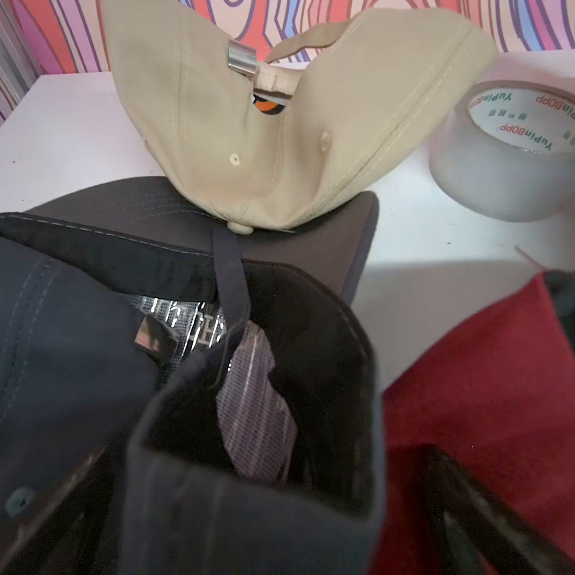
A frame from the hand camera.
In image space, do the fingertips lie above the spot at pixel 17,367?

no

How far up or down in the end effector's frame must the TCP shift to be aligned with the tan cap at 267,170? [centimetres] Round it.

up by 5

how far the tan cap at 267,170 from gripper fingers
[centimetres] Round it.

17

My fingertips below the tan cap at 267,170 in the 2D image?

yes

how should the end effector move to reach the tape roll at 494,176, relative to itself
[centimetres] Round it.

right by 15, up by 5, forward by 16

